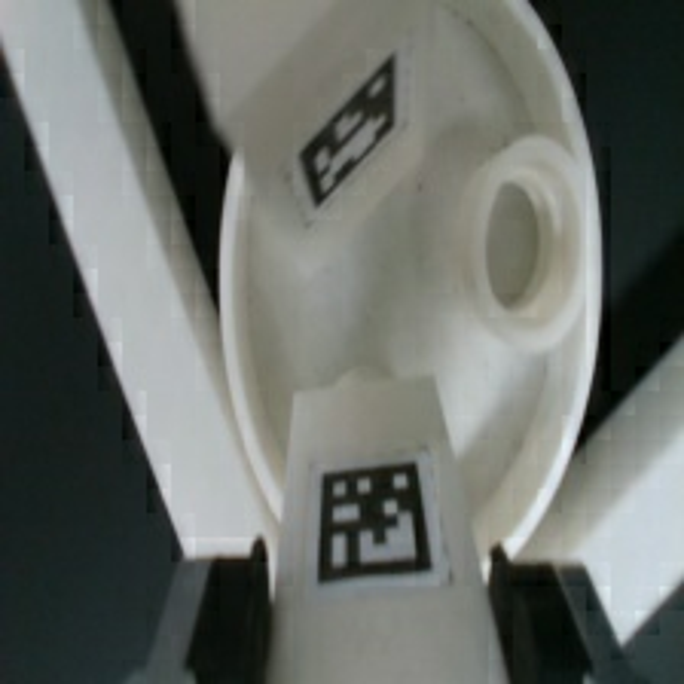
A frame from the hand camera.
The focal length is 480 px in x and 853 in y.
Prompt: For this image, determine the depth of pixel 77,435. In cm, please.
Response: Maybe 15.8cm.

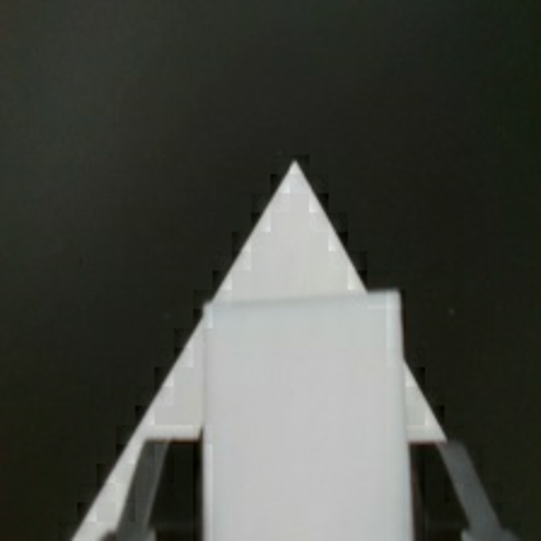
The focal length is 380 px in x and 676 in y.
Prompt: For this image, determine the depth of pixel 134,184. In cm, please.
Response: Maybe 15.3cm.

